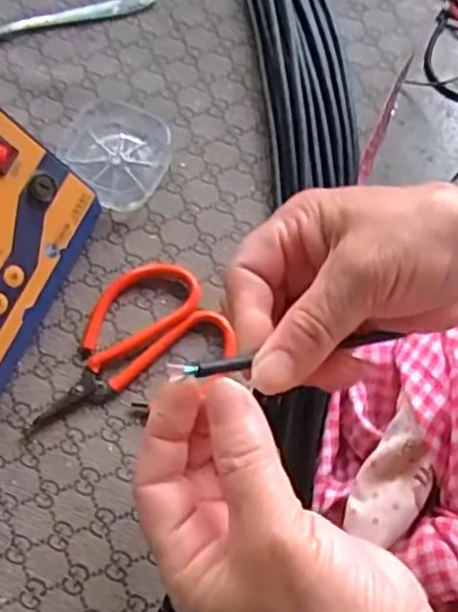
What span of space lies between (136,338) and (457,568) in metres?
0.185

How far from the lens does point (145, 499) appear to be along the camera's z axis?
234 mm

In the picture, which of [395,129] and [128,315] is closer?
[128,315]

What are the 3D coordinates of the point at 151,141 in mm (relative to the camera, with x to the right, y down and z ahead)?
(-45, -96, 401)

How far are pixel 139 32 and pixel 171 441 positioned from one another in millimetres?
287

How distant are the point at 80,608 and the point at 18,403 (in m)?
0.104

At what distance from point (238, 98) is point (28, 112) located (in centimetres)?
12.6

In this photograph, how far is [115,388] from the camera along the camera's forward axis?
34.9cm

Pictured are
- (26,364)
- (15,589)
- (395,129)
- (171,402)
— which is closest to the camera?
(171,402)

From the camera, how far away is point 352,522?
13.35 inches

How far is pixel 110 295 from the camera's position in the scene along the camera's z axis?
1.215 ft

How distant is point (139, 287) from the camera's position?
37.4 cm

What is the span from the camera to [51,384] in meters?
0.353

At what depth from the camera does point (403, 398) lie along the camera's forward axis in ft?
1.147

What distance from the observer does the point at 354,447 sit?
0.370m

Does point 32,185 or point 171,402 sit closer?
point 171,402

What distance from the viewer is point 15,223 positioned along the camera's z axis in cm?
33.1

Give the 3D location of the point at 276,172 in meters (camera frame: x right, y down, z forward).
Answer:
(0.026, -0.076, 0.394)

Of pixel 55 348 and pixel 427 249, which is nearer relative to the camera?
pixel 427 249

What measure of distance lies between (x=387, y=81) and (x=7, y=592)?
0.345 metres

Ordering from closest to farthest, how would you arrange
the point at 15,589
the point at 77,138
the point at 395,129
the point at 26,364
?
the point at 15,589, the point at 26,364, the point at 77,138, the point at 395,129

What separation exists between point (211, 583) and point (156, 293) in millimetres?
189

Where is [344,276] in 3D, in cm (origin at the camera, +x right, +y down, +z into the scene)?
(4.1, -1.0, 24.7)
